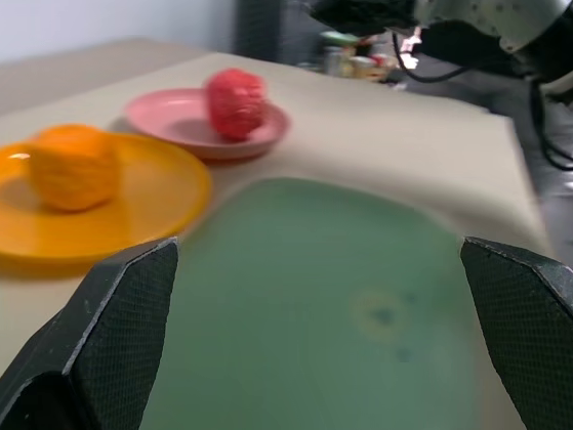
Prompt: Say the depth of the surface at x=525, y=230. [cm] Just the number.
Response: 38.0

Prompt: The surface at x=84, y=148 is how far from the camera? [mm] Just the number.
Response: 295

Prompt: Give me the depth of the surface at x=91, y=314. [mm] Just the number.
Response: 63

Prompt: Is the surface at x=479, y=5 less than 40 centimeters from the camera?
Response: yep

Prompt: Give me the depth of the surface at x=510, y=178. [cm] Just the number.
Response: 48.3

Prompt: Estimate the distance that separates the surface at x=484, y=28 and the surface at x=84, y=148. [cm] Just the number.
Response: 32.0

